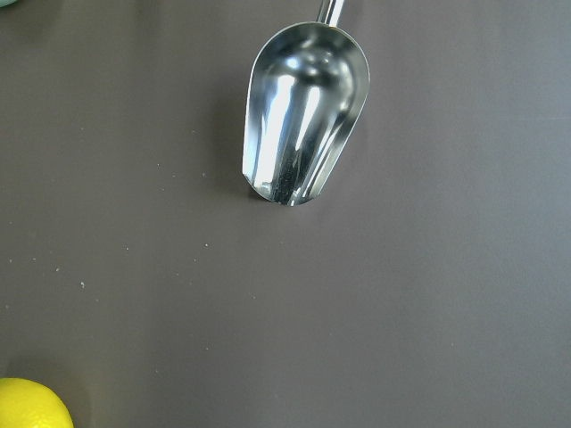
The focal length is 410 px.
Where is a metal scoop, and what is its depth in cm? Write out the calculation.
Position in the image: (308, 91)
Edges: (250, 81), (357, 117)
Size in the image = sqrt((357 - 250)**2 + (117 - 81)**2) = 113 px
Real size ~ 9.4 cm
Distance from the camera = focal length * real size / size in the image = 410 * 9.4 / 113 = 34.1 cm
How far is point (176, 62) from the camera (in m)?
0.391
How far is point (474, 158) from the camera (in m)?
0.357
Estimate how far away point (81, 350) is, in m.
0.348
